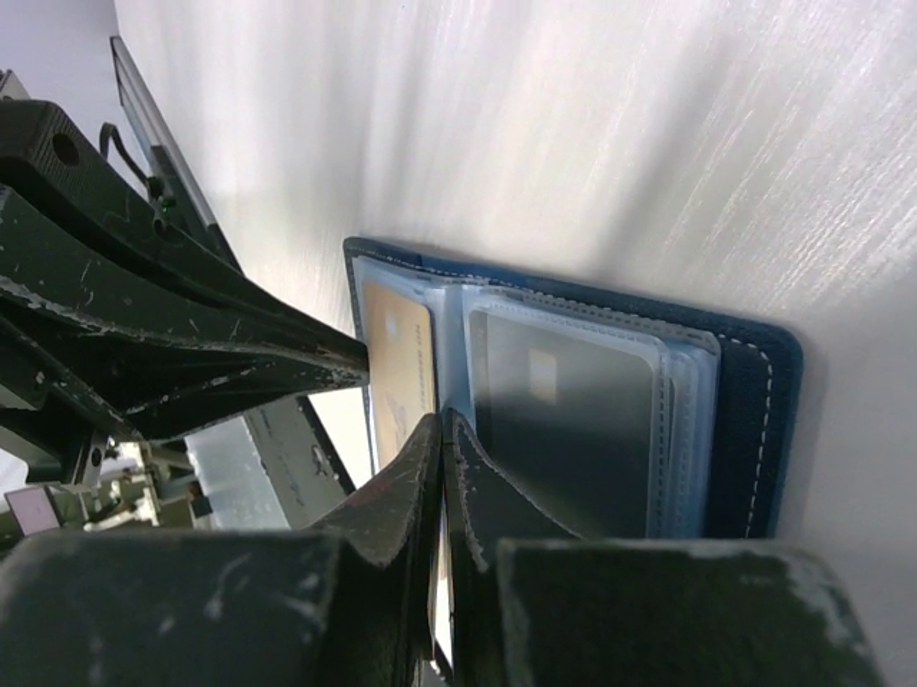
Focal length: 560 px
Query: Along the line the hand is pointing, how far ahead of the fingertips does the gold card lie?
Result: 0.030 metres.
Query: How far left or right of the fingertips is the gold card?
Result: Left: 0.014 metres.
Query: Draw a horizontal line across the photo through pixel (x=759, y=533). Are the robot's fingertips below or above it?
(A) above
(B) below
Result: A
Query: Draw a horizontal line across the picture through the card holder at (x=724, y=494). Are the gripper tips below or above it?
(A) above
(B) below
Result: A
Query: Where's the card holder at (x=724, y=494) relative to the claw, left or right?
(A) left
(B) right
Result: B
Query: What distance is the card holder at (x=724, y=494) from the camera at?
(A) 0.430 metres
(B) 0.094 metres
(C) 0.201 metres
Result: B
